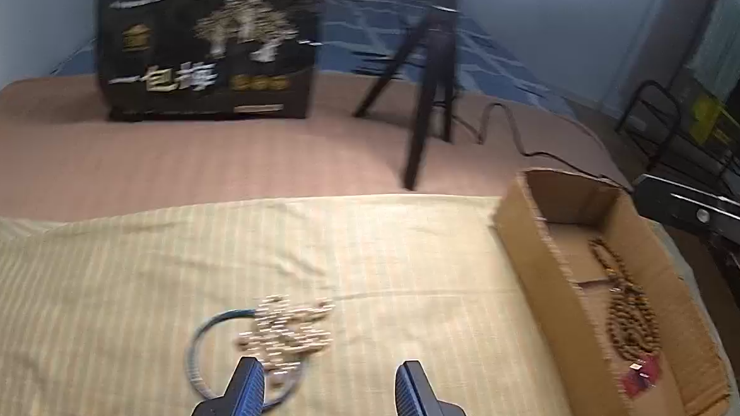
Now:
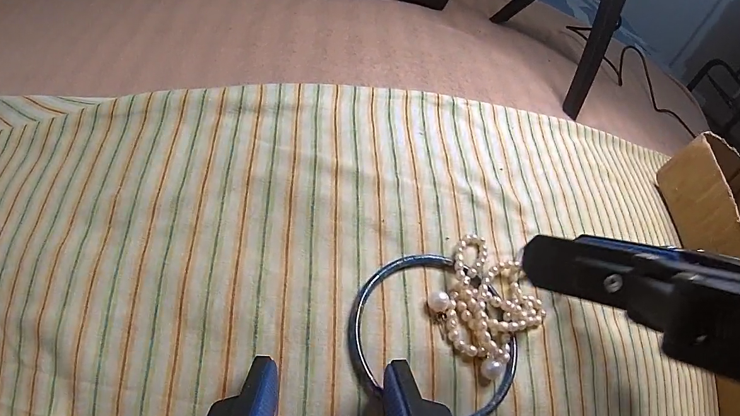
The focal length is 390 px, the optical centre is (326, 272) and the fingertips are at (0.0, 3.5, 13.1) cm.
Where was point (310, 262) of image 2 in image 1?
[170, 320]
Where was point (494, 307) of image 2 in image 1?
[283, 338]
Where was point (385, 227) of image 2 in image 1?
[217, 296]
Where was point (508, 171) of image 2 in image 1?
[317, 246]
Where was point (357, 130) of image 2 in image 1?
[207, 235]
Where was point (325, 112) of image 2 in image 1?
[189, 226]
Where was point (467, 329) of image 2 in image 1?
[265, 353]
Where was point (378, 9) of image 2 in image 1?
[249, 131]
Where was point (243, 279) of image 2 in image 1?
[133, 331]
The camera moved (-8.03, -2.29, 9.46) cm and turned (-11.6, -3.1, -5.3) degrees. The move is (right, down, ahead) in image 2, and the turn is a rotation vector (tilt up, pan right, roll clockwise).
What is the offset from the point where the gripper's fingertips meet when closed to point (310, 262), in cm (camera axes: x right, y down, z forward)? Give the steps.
Same point in image 1: (170, 320)
Lens distortion: too large to triangulate
Depth by eye ~ 14.1 cm
Right of the camera = (x - centre x) * depth / focal length = (310 - 326) * 14.1 / 390 = -0.6 cm
Down from the camera = (y - centre y) * depth / focal length = (262 - 272) * 14.1 / 390 = -0.4 cm
Offset = (right, down, depth) - fingertips = (-0.6, -0.4, 14.1) - (0.0, 3.5, 13.1) = (-0.6, -3.9, 1.0) cm
Would the fingertips close on that exact spot? no
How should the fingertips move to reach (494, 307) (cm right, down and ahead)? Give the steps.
Same point in image 1: (283, 338)
Lens distortion: small
Corrected for the turn = (283, 338) rotated by (11.6, 3.1, 5.3) degrees = (303, 255)
Shift in x = 303 - 494 = -191 px
Pixels from centre = 303 - 326 = -23 px
Depth = (focal length * move right - pixels from centre * move ahead) / shift = (390 * (-8.03) - (-23) * 9.46) / (-191) = (-3131.7 - (-217.58)) / (-191) = -2914.12 / (-191) = 15.3 cm
Right of the camera ~ 7.1 cm
Down from the camera ~ 1.5 cm
Offset = (right, down, depth) - fingertips = (7.1, 1.5, 15.3) - (0.0, 3.5, 13.1) = (7.1, -2.0, 2.2) cm
Would the fingertips close on that exact spot? no
